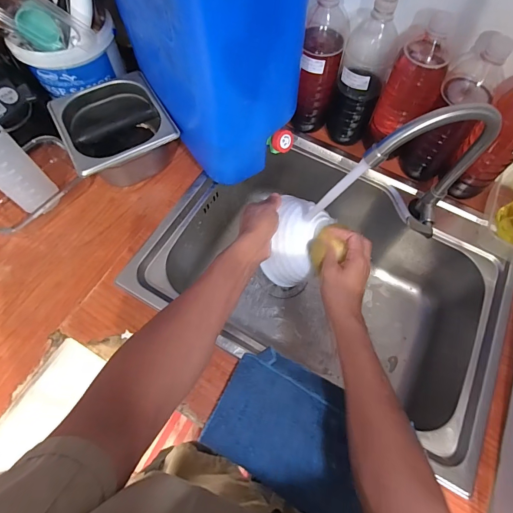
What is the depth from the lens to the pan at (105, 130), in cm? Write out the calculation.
Opposite edges: (96, 85), (140, 182)
Actual size across the line of sight ≈ 18.3 cm
Apparent size = sqrt((140 - 96)^2 + (182 - 85)^2) = 107 px
Focal length ≈ 350 px
Depth = focal length * actual size / apparent size = 350 * 18.3 / 107 = 59.9 cm
